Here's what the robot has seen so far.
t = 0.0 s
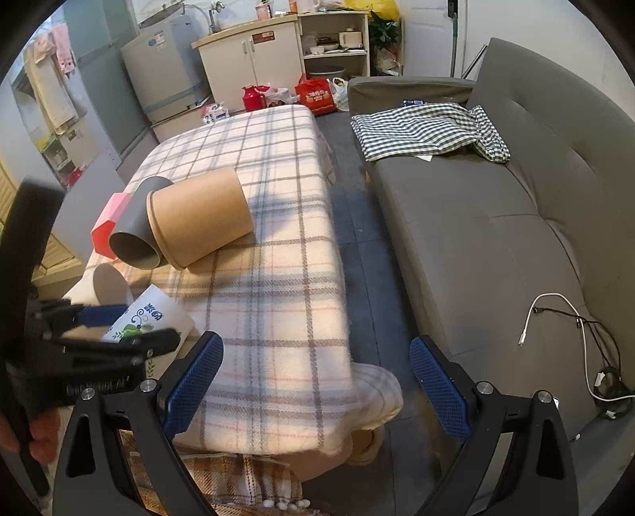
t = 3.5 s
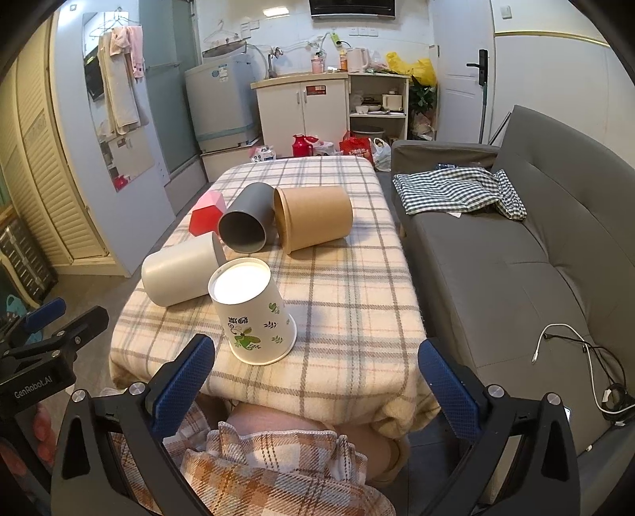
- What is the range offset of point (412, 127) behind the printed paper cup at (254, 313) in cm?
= 164.1
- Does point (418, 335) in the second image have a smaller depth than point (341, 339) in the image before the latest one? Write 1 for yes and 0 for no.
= 0
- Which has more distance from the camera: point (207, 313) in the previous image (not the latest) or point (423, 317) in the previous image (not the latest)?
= point (423, 317) in the previous image (not the latest)
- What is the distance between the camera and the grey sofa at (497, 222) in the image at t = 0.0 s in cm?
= 47.2
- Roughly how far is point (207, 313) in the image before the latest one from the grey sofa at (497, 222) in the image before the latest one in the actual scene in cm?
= 61.7
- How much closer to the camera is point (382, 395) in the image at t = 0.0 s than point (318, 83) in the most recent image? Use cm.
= 124.6
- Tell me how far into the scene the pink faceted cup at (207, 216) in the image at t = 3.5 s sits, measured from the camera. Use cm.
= 34.3
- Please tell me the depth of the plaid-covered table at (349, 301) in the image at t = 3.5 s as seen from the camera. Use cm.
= 26.5
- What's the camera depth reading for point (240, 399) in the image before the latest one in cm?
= 16.5
